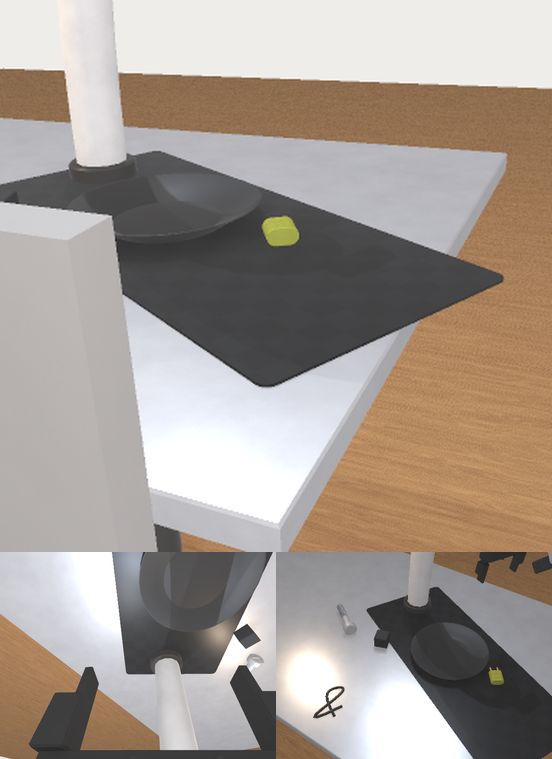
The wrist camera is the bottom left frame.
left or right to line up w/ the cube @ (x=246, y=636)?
Confirmed: right.
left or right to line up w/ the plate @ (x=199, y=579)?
Confirmed: right.
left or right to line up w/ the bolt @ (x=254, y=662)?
Confirmed: right.
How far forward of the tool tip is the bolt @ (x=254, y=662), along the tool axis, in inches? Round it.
9 in more.
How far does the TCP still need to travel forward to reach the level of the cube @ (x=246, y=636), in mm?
About 213 mm along the axis.
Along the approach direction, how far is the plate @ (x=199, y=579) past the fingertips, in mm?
237 mm forward.
